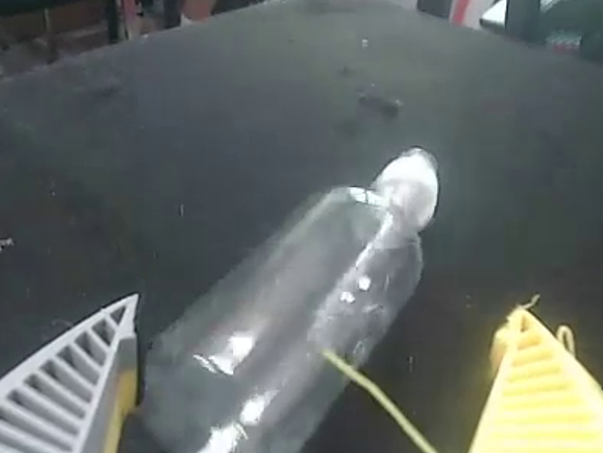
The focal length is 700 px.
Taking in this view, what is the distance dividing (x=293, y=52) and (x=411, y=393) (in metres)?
0.297

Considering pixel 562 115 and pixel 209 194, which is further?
pixel 562 115

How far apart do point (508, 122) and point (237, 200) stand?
17.1cm

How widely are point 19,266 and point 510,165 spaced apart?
0.240 meters

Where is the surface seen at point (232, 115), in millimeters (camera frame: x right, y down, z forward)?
(-39, -63, 395)

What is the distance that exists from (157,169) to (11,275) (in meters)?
0.098

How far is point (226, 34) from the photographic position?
1.634 feet

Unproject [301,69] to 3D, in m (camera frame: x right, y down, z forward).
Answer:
(0.000, -0.102, 0.452)

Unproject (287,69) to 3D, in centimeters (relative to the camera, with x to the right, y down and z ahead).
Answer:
(-0.9, -10.2, 45.1)

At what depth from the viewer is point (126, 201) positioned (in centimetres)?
31.8

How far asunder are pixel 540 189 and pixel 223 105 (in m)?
0.177

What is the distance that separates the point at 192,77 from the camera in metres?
0.435

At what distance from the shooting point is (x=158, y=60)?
45.3 centimetres

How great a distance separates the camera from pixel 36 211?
308 mm

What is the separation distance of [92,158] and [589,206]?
23.8cm

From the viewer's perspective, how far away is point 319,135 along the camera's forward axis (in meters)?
0.381

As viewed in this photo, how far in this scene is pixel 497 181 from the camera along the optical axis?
1.145 ft

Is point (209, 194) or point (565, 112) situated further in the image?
point (565, 112)

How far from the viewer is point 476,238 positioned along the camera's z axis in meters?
0.309

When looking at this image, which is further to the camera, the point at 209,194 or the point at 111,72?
the point at 111,72

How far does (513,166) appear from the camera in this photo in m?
0.363
